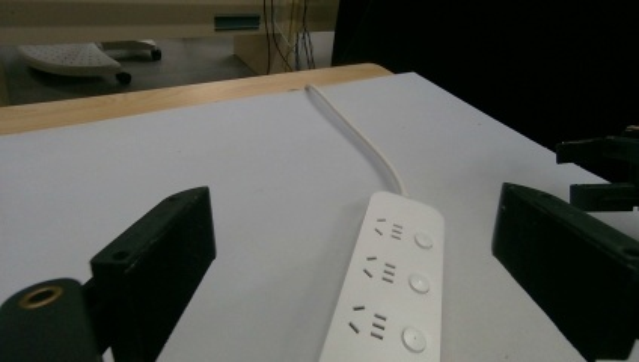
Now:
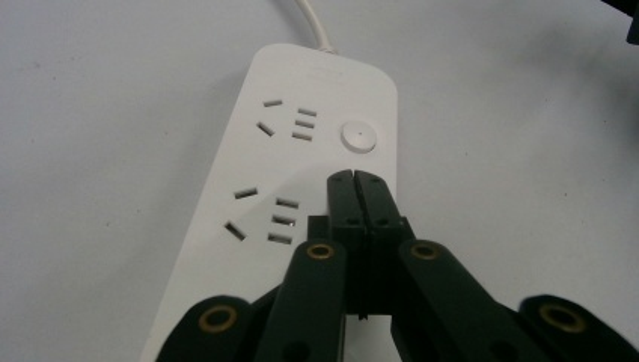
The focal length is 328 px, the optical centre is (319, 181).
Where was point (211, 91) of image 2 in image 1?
[341, 211]
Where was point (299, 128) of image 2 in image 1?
[394, 233]
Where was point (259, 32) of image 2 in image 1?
[365, 182]
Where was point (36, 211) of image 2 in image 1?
[266, 258]
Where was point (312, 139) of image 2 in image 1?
[401, 239]
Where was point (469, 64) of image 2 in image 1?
[492, 209]
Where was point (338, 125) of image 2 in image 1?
[413, 234]
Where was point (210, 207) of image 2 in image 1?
[356, 262]
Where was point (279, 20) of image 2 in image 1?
[375, 176]
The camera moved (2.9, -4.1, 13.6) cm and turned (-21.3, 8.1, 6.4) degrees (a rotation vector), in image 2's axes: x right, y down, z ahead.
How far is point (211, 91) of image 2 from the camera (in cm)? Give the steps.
Match in image 1: (341, 211)
Lens distortion: small
Without the rotation = (341, 211) rotated by (21.3, -8.1, -6.4) degrees = (290, 86)
Parallax in x = 290 - 211 = 79 px
Pixels from centre = 290 - 319 = -29 px
Depth = (focal length * move right - pixels from centre * move ahead) / parallax = (328 * 2.9 - (-29) * 13.6) / 79 = (951.2 - (-394.4)) / 79 = 1345.6 / 79 = 17.0 cm
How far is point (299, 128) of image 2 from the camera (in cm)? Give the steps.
Match in image 1: (394, 233)
Lens distortion: small
Without the rotation = (394, 233) rotated by (21.3, -8.1, -6.4) degrees = (345, 104)
Parallax in x = 345 - 299 = 46 px
Pixels from centre = 345 - 319 = 26 px
Depth = (focal length * move right - pixels from centre * move ahead) / parallax = (328 * 2.9 - 26 * 13.6) / 46 = (951.2 - 353.6) / 46 = 597.6 / 46 = 13.0 cm
